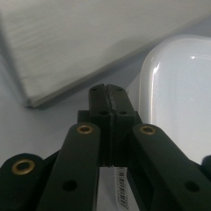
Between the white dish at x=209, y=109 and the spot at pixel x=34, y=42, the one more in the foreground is the spot at pixel x=34, y=42.
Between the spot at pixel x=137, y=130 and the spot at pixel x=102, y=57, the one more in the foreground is the spot at pixel x=137, y=130.
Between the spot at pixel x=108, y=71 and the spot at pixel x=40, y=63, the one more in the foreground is the spot at pixel x=40, y=63.
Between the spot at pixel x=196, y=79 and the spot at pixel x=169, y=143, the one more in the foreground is the spot at pixel x=169, y=143.
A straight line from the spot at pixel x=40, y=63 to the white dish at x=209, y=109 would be 146 mm long.
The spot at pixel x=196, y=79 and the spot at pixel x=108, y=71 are 81 mm apart.
